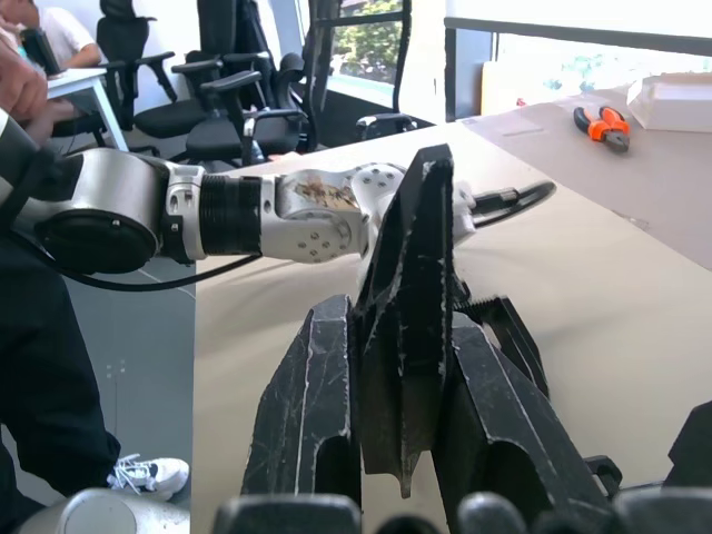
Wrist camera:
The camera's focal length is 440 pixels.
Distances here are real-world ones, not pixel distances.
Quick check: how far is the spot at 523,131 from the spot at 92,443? Straight line: 954 millimeters.
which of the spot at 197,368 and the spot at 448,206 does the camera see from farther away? The farther one is the spot at 197,368.
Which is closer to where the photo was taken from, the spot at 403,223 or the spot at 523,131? The spot at 403,223 is closer to the camera.
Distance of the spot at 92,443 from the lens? 836 millimeters, roughly.
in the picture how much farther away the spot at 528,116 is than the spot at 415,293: I'd say 596 millimeters.
